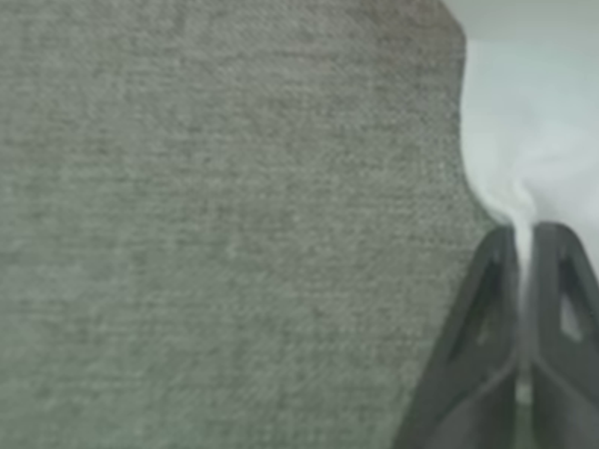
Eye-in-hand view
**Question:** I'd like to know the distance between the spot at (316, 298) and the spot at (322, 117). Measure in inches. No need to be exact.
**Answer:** About 1 in.

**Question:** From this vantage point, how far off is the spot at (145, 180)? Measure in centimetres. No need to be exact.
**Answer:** About 11 cm.

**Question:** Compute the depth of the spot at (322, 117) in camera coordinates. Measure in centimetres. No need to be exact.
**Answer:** About 11 cm.

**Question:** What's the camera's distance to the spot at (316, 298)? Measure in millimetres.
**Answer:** About 104 mm.

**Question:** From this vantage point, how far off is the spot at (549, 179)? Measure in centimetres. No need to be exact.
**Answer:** About 10 cm.

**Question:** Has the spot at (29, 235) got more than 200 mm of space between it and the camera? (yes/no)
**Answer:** No.

